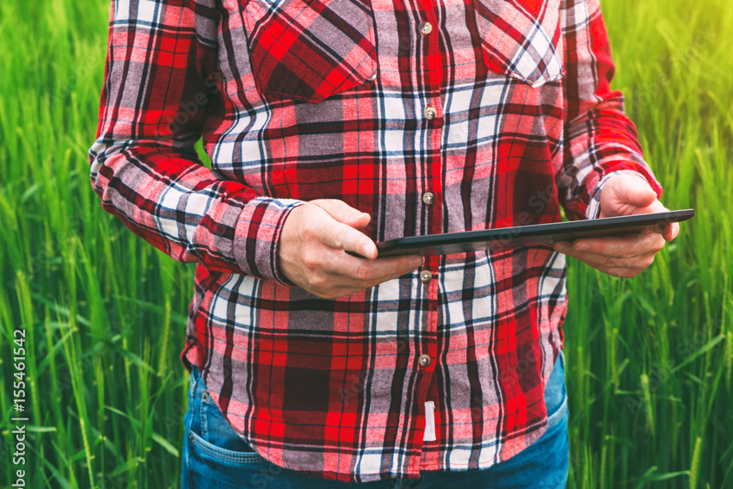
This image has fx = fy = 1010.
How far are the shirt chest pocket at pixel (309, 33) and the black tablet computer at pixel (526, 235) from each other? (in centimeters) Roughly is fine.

Approx. 25 centimeters.

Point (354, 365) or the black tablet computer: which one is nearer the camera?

The black tablet computer.

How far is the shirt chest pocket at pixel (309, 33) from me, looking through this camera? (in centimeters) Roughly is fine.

Approx. 82 centimeters.

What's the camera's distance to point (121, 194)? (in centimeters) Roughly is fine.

Approx. 85 centimeters.

